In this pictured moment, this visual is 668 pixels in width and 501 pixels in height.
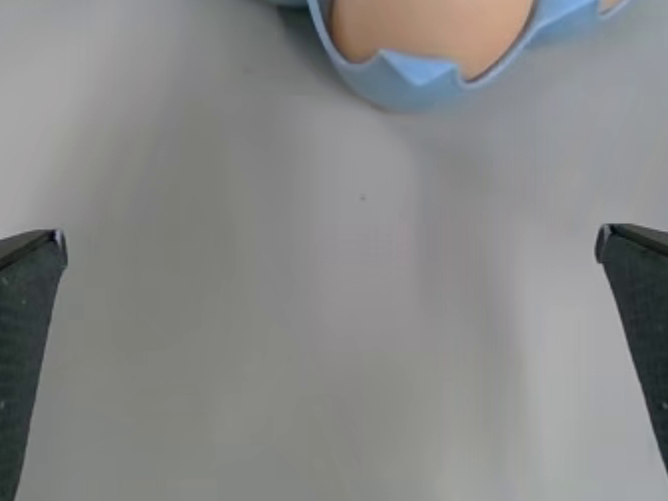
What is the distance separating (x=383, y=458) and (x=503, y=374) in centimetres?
2.9

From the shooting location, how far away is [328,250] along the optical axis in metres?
0.166

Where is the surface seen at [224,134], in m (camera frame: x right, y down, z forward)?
(-0.026, -0.027, 0.184)

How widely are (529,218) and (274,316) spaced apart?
0.062 meters

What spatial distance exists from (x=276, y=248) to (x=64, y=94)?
6.9 cm

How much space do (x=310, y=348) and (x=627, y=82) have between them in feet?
0.382

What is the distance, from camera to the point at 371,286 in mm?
161

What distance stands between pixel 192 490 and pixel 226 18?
130 mm

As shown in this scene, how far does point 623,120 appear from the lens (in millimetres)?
198

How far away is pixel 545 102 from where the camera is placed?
7.83 inches

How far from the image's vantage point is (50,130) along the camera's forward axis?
17.9 cm

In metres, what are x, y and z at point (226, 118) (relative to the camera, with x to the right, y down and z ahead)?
(-0.026, -0.032, 0.187)

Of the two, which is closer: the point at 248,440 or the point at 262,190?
the point at 248,440

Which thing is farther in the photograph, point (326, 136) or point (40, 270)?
point (326, 136)

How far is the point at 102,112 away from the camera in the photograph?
0.604 ft

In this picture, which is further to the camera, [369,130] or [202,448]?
[369,130]

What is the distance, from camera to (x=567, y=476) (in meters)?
0.140

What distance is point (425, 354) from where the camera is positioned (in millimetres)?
153

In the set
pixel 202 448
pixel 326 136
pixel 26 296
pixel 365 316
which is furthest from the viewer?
pixel 326 136

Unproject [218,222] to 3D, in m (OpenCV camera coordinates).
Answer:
(-0.025, -0.006, 0.167)

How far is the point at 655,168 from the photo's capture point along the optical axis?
0.188 meters

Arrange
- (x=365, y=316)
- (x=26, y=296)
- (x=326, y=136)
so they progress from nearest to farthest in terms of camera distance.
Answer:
1. (x=26, y=296)
2. (x=365, y=316)
3. (x=326, y=136)
